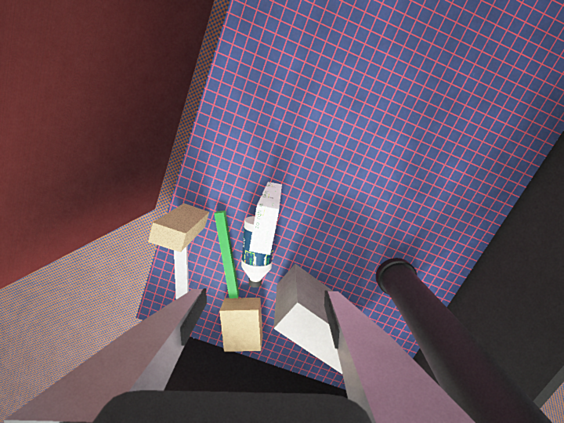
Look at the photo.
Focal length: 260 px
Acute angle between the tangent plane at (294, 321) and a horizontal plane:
0 deg
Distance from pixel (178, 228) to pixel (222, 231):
13 centimetres
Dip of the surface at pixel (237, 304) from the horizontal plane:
90 deg
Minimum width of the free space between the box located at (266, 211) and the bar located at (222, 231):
8 centimetres
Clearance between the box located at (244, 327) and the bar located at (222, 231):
1 centimetre
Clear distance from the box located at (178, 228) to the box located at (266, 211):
12 centimetres
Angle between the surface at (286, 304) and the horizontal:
90 deg
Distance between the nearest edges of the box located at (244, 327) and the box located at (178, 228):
19 centimetres
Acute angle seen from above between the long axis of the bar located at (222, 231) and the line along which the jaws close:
83 deg
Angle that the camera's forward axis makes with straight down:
15 deg
